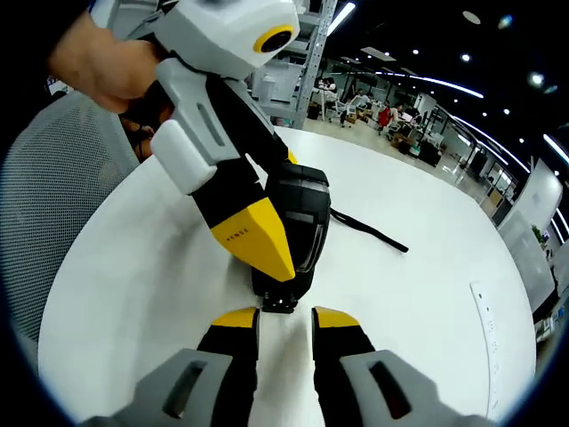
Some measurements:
> Which is the far one, the hook seen at 277,305 or the spot at pixel 348,145? Answer in a sentence.
Of the hook seen at 277,305 and the spot at pixel 348,145, the one farther from the camera is the spot at pixel 348,145.
> What depth does the camera see the spot at pixel 280,217 at, in cm? Answer in a sentence.
The picture puts the spot at pixel 280,217 at a depth of 10cm.
> Give me the depth of the spot at pixel 225,144. Answer in cm. Answer in a sentence.
The distance between the lens and the spot at pixel 225,144 is 7cm.
> How far from the camera would you say the spot at pixel 428,132 is, in cm? Answer in a sentence.
The spot at pixel 428,132 is at a depth of 361cm.
